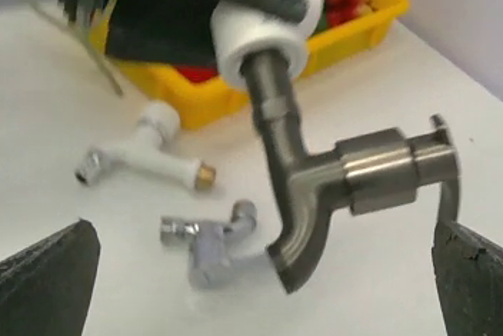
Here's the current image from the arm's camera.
If the small white fitting at (x=243, y=32)'s image x-coordinate (increasing rightward) were mistakenly reported using the white plastic elbow fitting at (x=139, y=153)'s, would the value be too large or too small?
A) too small
B) too large
A)
With equal real widths, which would appear wider in the image: the white plastic elbow fitting at (x=139, y=153) or the small white fitting at (x=243, y=32)?
A) the small white fitting
B) the white plastic elbow fitting
A)
Which of the two gets the larger horizontal pixel coordinate, the small white fitting at (x=243, y=32) or the white plastic elbow fitting at (x=139, y=153)?
A) the white plastic elbow fitting
B) the small white fitting
B)
If the robot collected items in top-down order as shown in the photo, which of the white plastic elbow fitting at (x=139, y=153) or the small white fitting at (x=243, y=32) would be collected earlier?
A) the small white fitting
B) the white plastic elbow fitting
A)
